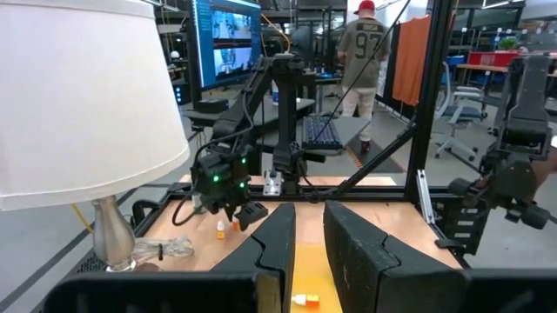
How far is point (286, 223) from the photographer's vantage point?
0.273 feet

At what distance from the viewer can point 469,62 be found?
12.684 ft

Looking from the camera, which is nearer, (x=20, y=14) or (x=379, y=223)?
(x=20, y=14)

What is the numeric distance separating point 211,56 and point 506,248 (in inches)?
84.20

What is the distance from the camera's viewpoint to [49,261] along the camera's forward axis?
176.6cm

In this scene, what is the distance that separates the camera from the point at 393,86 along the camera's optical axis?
4.671 metres

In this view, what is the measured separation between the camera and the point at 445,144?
325.9 cm

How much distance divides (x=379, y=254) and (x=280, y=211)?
3.8 cm

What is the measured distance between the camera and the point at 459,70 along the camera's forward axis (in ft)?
14.216

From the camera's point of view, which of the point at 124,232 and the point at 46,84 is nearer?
the point at 46,84

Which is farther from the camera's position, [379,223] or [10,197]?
[379,223]

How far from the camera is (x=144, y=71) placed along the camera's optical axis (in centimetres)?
32.7

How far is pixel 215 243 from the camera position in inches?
25.91

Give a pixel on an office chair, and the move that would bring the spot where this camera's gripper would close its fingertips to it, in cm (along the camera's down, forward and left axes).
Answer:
[466, 104], offset (-69.6, 333.3, -227.2)

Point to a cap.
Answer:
(366, 6)

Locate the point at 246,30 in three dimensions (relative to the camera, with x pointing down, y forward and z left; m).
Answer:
(-0.685, 1.492, 0.182)

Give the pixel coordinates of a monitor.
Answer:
(228,42)

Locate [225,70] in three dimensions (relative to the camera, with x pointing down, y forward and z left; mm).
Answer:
(-426, 1349, 264)

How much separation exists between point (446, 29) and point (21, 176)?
2.608 feet

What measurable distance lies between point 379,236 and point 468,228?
0.939m
